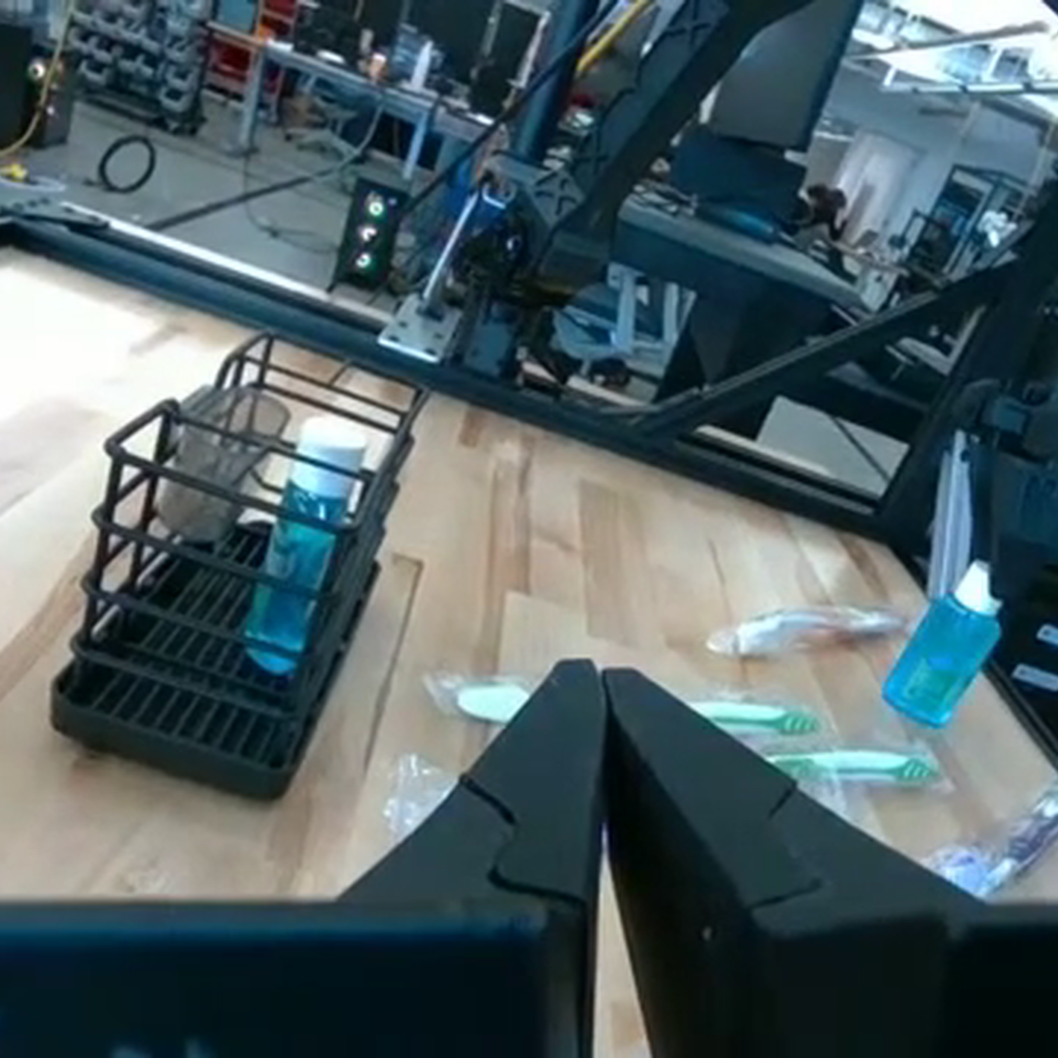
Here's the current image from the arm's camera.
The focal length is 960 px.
Q1. 22 mm wide hole, the small bottle seen at x=959, y=630 pass or not
(yes/no)
A1. No

Q2. I need the actual distance from the white cap seen at x=333, y=442 to the small bottle seen at x=959, y=630, not the on-screen one.
A2. 348 mm

